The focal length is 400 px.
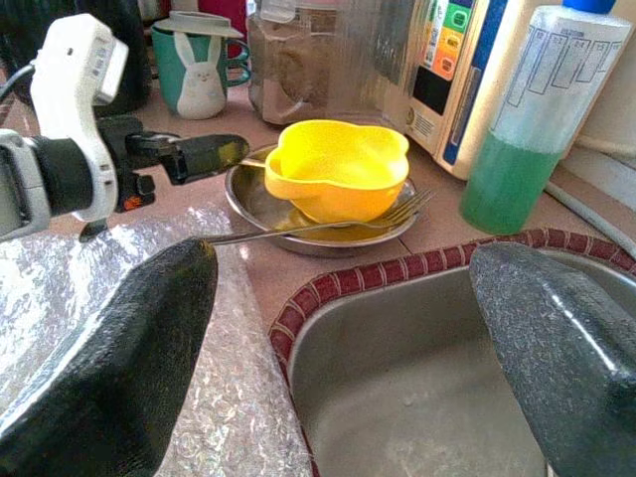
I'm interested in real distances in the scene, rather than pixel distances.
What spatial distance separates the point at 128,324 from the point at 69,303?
0.216m

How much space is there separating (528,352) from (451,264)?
0.875 ft

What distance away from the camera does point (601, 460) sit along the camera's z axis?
6.0 centimetres

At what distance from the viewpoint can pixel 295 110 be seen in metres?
0.463

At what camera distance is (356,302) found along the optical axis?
303 mm

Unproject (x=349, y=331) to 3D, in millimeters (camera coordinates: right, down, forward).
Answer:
(25, 80, 318)

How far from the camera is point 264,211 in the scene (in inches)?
12.82

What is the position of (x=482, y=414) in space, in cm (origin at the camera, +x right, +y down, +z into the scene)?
(16.2, 18.1, 38.8)

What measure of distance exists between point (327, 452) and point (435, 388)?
0.129 meters

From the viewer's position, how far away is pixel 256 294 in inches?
10.69

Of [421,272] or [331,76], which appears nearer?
[421,272]

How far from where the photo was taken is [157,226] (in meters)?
0.300

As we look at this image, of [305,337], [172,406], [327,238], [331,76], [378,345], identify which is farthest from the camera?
[331,76]

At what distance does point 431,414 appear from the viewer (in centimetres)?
38.3

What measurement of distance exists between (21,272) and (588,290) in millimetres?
302

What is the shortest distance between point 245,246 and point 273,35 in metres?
0.249

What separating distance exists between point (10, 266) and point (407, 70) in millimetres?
378

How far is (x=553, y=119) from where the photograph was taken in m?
0.287

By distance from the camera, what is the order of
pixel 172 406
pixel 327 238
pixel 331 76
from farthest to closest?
1. pixel 331 76
2. pixel 327 238
3. pixel 172 406

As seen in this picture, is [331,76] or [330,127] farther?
[331,76]

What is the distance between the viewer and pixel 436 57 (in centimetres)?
38.3

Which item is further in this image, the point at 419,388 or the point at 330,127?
the point at 419,388

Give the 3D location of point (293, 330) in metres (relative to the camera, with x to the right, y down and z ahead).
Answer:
(-0.017, 0.066, 0.264)
